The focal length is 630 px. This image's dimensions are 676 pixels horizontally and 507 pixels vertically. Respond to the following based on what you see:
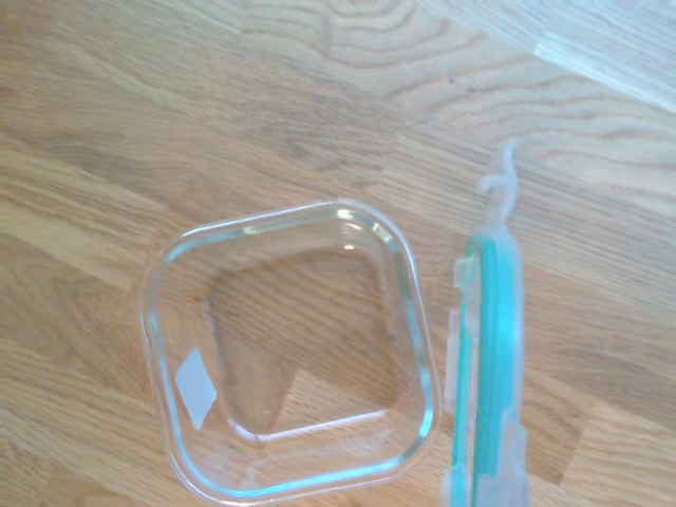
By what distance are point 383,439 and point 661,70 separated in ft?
0.798

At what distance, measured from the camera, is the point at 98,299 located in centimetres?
34.8

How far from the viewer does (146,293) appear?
34.7 centimetres

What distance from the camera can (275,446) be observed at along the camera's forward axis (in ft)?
1.120

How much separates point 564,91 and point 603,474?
0.202m

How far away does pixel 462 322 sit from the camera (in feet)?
1.107

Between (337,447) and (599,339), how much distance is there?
149mm

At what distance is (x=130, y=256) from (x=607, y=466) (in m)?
0.277

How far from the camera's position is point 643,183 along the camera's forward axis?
0.333 m

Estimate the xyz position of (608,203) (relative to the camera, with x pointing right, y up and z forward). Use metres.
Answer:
(0.137, 0.028, 0.334)

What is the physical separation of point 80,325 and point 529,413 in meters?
0.246

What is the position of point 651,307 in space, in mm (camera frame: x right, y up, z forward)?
(158, -26, 332)

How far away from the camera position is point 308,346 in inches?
13.42

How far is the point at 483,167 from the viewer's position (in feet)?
1.109

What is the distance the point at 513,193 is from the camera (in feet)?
1.105

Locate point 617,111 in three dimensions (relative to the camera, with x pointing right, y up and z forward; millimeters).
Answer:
(142, 77, 335)

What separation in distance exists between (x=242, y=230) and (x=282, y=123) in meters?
0.063

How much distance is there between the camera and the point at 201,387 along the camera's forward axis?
1.128 ft
